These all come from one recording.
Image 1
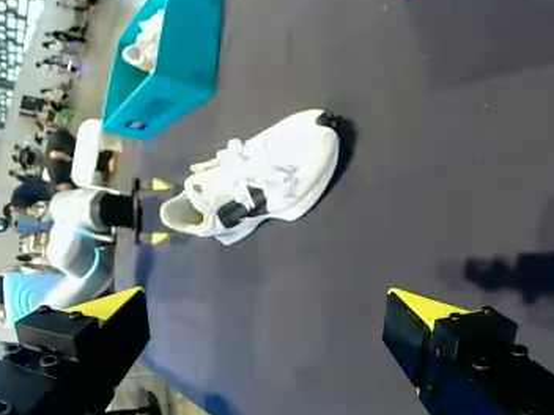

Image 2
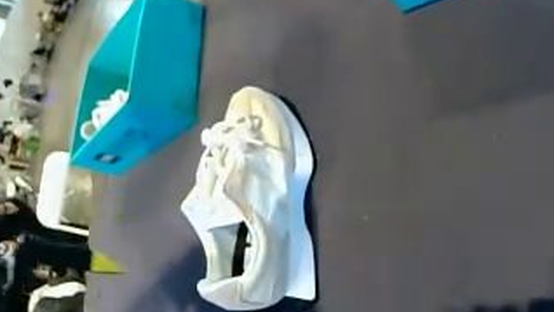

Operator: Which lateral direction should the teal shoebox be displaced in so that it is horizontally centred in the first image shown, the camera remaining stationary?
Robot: Right.
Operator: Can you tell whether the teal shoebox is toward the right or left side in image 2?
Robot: Left.
